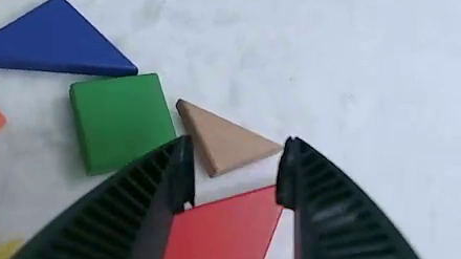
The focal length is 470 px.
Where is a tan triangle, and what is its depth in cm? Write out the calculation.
Position in the image: (225, 136)
Opposite edges: (208, 172), (231, 121)
Size in pixels = √((231 − 208)² + (172 − 121)²) = 56 px
True size ≈ 2.2 cm
Distance = focal length × true size ÷ size in pixels = 470 × 2.2 ÷ 56 = 18.5 cm
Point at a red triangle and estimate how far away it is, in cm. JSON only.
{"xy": [215, 249], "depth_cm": 16.9}
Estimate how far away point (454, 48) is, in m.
0.253
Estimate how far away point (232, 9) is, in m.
0.218
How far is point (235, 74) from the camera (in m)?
0.202
